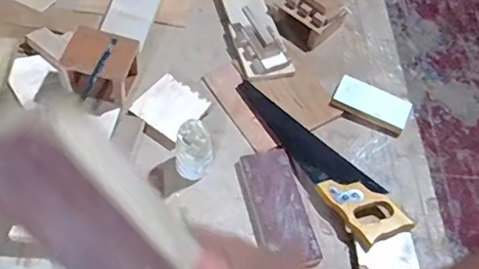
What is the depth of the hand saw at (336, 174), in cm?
91.9
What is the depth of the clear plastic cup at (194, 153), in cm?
86.8
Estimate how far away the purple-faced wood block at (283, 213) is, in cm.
86.1
